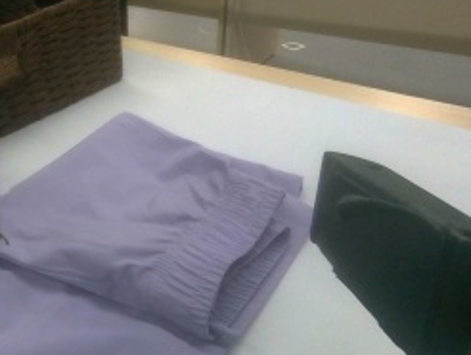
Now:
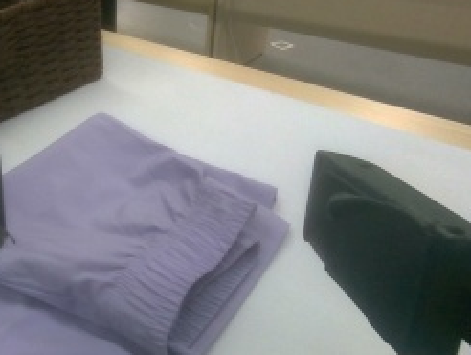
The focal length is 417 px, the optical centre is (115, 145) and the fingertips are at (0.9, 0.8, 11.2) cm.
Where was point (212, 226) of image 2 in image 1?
[242, 213]
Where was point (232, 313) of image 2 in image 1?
[268, 295]
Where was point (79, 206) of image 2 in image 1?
[111, 199]
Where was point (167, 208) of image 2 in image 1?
[197, 198]
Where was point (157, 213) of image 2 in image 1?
[188, 203]
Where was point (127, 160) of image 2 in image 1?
[154, 155]
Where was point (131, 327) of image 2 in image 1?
[172, 307]
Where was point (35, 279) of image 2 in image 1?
[75, 267]
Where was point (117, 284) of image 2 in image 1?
[157, 268]
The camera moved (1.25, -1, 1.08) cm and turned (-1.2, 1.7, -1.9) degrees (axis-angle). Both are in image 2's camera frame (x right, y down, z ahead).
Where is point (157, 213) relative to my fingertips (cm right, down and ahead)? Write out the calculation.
Same point in image 1: (188, 203)
Lens distortion: small
Corrected for the turn = (188, 203) rotated by (1.2, -1.7, 1.9) degrees = (173, 196)
Shift in y = 196 - 213 = -17 px
Pixels from centre = 196 - 145 = 51 px
Depth = (focal length * move down - pixels from centre * move ahead) / shift = (417 * (-1) - 51 * 1.08) / (-17) = (-417 - 55.08) / (-17) = -472.08 / (-17) = 27.8 cm
Right of the camera = (x - centre x) * depth / focal length = (157 - 115) * 27.8 / 417 = 2.8 cm
Down from the camera = (y - centre y) * depth / focal length = (213 - 145) * 27.8 / 417 = 4.5 cm
From the fingertips = (right, down, depth) - fingertips = (2.8, 4.5, 27.8) - (0.9, 0.8, 11.2) = (1.9, 3.7, 16.6) cm
Between the fingers? no
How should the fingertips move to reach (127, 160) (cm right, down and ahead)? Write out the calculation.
Same point in image 1: (154, 155)
Lens distortion: small
Corrected for the turn = (154, 155) rotated by (1.2, -1.7, 1.9) degrees = (141, 147)
Shift in x = 141 - 127 = 14 px
Pixels from centre = 141 - 115 = 26 px
Depth = (focal length * move right - pixels from centre * move ahead) / shift = (417 * 1.25 - 26 * 1.08) / 14 = (521.25 - 28.08) / 14 = 493.17 / 14 = 35.2 cm
Right of the camera = (x - centre x) * depth / focal length = (127 - 115) * 35.2 / 417 = 1.0 cm
Down from the camera = (y - centre y) * depth / focal length = (160 - 145) * 35.2 / 417 = 1.3 cm
From the fingertips = (right, down, depth) - fingertips = (1.0, 1.3, 35.2) - (0.9, 0.8, 11.2) = (0.1, 0.5, 24.0) cm
Between the fingers? no
